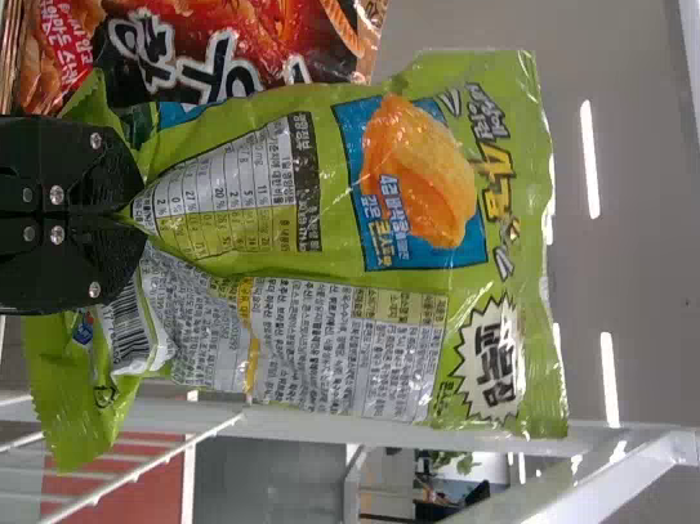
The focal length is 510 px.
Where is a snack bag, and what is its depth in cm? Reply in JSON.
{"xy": [196, 5], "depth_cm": 25.9}
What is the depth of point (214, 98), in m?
0.266
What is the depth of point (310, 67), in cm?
27.4
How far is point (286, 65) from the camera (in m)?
0.269
